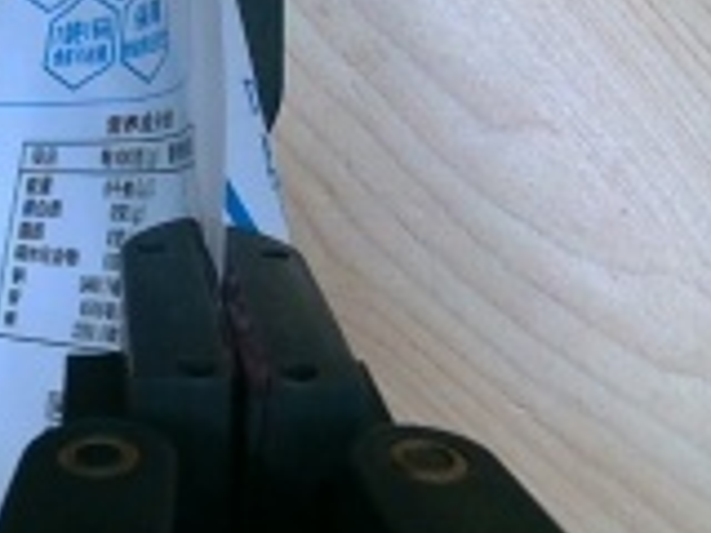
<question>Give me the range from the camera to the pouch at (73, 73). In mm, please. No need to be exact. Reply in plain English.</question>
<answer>It's 116 mm away.</answer>
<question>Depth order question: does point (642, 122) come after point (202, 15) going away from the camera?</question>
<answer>yes</answer>
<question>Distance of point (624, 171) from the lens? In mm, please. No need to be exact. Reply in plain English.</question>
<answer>That's 280 mm.</answer>
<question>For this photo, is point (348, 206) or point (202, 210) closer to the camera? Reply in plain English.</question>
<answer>That would be point (202, 210).</answer>
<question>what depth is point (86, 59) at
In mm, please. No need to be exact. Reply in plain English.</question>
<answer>Somewhere near 117 mm.</answer>
